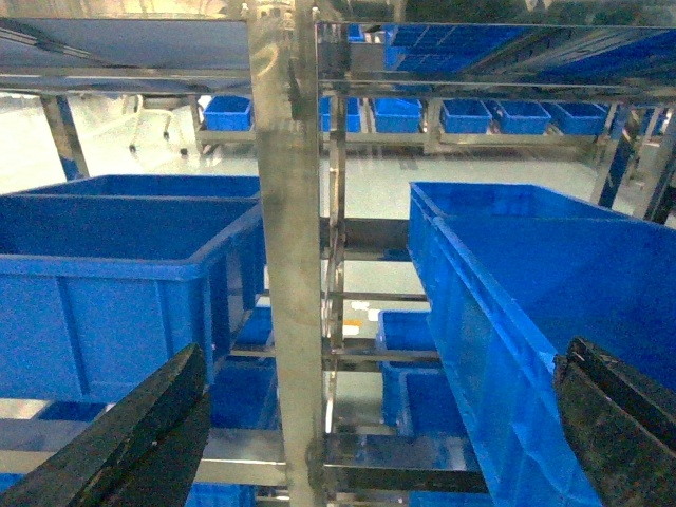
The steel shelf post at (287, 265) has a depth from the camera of thirty centimetres.
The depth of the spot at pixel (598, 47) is thirty-six centimetres.
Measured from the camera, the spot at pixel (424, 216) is seventy-eight centimetres away.
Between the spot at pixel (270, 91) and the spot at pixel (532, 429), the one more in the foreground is the spot at pixel (270, 91).
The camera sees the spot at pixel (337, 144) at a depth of ninety-eight centimetres.
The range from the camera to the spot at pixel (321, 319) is thirty-two centimetres.
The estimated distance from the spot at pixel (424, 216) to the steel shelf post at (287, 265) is fifty-three centimetres.
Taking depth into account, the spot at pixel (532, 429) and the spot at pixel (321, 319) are seventeen centimetres apart.
